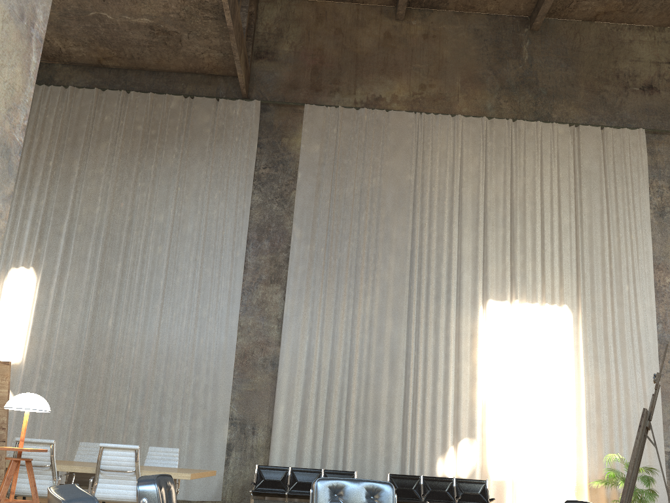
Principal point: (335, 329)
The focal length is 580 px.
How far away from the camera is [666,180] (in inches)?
506

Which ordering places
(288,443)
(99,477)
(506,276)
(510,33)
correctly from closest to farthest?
1. (99,477)
2. (288,443)
3. (506,276)
4. (510,33)

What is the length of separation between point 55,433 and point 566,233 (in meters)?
11.2

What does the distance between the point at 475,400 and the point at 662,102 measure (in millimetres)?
8385

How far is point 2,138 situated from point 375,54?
11.4 metres

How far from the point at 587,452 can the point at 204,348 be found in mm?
7825

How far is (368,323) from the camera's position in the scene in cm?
1179

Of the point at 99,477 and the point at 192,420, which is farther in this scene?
the point at 192,420

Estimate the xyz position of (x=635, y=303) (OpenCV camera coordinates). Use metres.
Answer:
(6.30, -0.54, 12.05)

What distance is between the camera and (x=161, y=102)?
41.8ft

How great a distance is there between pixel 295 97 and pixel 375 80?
1.88m

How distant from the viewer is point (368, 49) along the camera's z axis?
1338 centimetres

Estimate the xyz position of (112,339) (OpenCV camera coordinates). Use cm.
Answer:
(-447, 21, 1156)

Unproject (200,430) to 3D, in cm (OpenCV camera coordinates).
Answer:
(-263, 198, 1124)

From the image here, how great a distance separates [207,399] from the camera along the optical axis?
11.4m

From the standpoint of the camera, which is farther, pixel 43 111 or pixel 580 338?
pixel 43 111

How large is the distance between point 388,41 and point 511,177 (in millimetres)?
4368

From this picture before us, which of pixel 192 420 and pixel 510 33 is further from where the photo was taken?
pixel 510 33

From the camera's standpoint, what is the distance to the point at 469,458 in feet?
36.9

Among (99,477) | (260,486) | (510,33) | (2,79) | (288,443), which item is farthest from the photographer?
(510,33)

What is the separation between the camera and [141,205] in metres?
12.2

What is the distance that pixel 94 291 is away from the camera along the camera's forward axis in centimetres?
1169

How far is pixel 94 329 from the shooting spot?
11.6 meters
